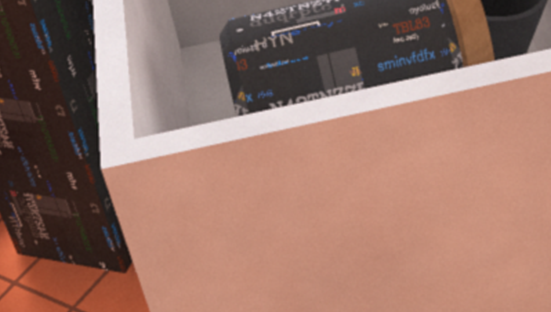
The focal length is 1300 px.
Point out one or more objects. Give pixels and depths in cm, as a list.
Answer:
- jar [354, 42]: 59.5 cm
- box [25, 69]: 67.0 cm

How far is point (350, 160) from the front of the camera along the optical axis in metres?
0.510

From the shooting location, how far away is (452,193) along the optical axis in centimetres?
53.0

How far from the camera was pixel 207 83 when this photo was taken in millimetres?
880

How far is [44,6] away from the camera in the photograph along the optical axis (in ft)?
2.120

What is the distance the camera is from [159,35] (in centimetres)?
74.8

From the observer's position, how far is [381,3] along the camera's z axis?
60.3cm
